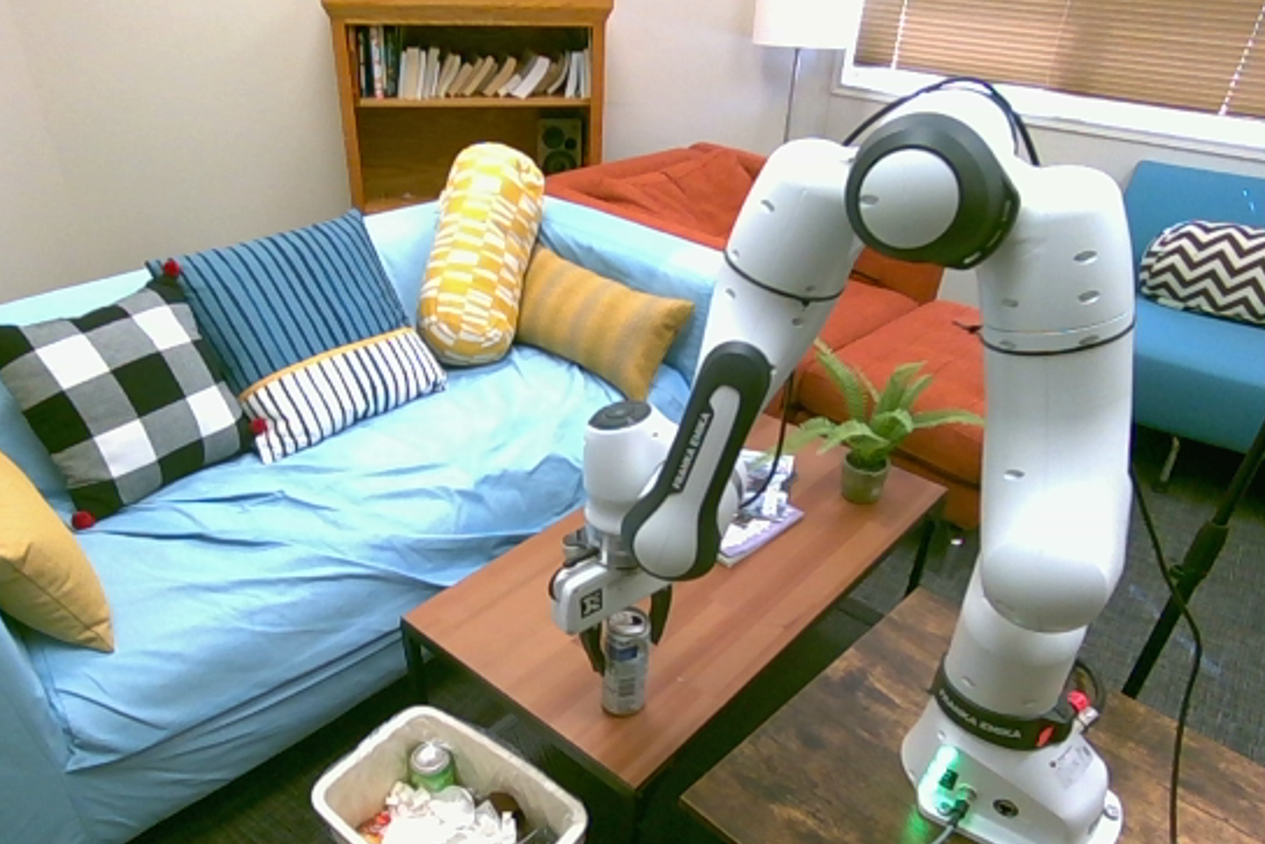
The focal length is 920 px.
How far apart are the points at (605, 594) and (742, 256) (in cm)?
42.9
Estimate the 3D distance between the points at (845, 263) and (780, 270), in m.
0.056
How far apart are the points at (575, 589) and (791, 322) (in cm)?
38.9
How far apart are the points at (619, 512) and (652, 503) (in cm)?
11.7
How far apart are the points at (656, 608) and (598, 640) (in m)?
0.091
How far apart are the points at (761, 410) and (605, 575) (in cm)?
31.1
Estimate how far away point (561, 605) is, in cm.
103.9
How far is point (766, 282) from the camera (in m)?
0.783
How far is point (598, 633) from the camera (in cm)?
109.8
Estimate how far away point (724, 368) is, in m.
0.805
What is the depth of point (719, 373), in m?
0.808
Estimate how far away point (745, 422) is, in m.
0.818
